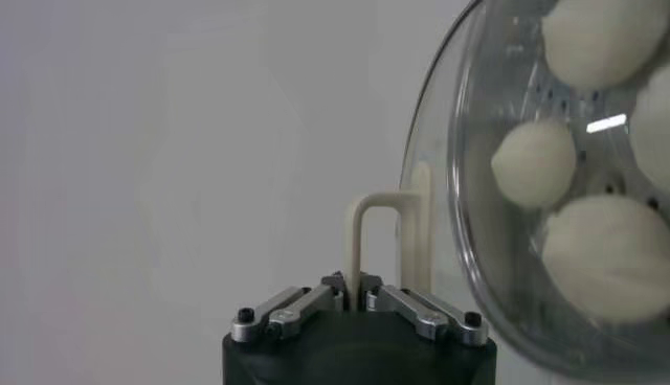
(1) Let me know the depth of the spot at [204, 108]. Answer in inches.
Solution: 19.8 in
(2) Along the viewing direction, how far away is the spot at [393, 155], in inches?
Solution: 21.0 in
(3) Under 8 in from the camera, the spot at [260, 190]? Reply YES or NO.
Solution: NO
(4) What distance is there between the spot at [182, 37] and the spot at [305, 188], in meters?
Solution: 0.287 m
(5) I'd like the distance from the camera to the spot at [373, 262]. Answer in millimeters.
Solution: 516 mm
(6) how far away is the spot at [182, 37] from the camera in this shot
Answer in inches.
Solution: 19.9 in
